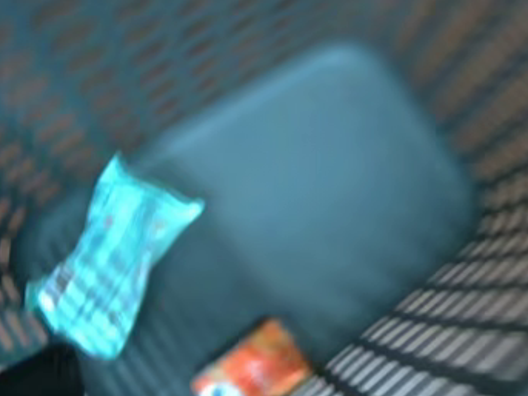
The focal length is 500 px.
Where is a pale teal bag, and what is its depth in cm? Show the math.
Location: (88, 295)
Opposite edges: (64, 334), (151, 184)
Span in pixels = sqrt((151 - 64)**2 + (334 - 184)**2) = 173 px
Real span ~ 12.5 cm
Distance from the camera = focal length * real span / span in pixels = 500 * 12.5 / 173 = 36.1 cm
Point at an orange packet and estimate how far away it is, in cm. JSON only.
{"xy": [260, 372], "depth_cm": 37.7}
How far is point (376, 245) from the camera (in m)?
0.438
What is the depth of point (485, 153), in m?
0.433
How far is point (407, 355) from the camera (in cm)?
30.8
